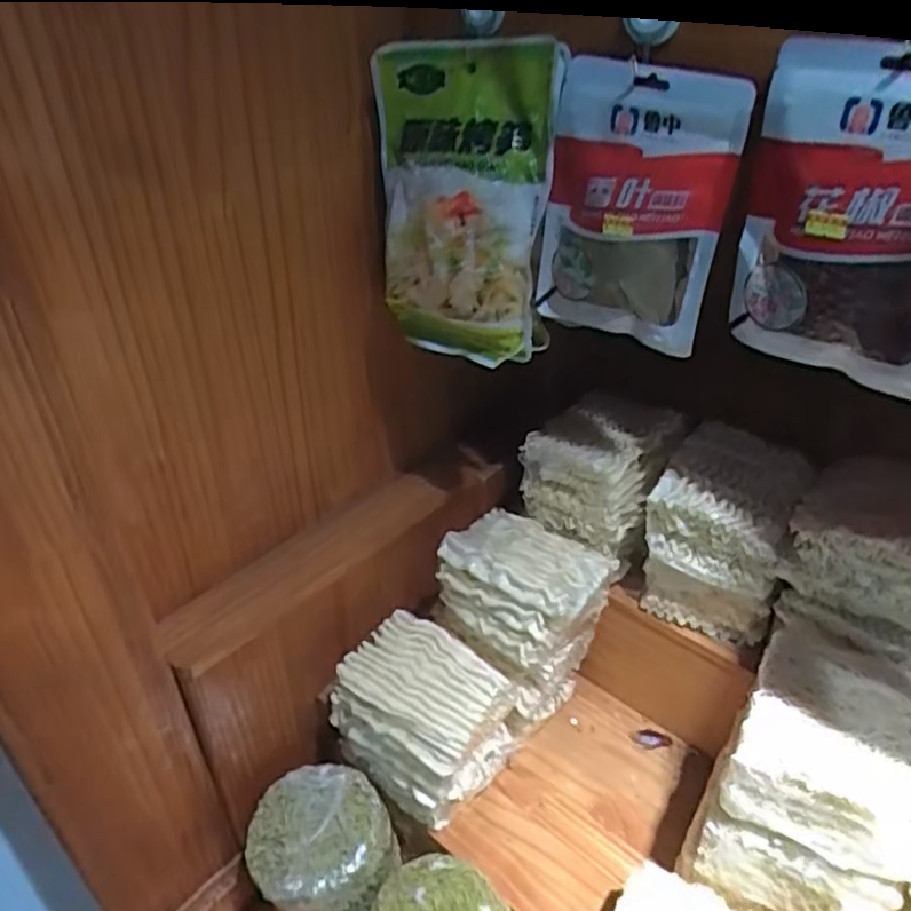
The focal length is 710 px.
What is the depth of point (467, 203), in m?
0.51
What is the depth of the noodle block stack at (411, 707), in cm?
63.2
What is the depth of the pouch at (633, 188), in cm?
47.1
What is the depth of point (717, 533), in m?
0.57
